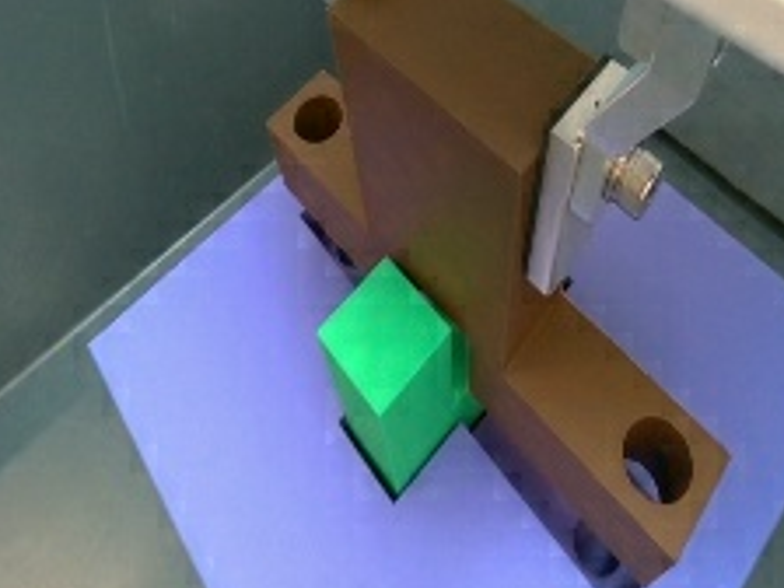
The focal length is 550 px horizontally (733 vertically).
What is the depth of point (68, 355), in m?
0.29
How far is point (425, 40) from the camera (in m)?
0.13
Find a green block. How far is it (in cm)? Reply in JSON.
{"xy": [397, 365], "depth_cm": 16.4}
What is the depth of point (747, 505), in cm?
19.2
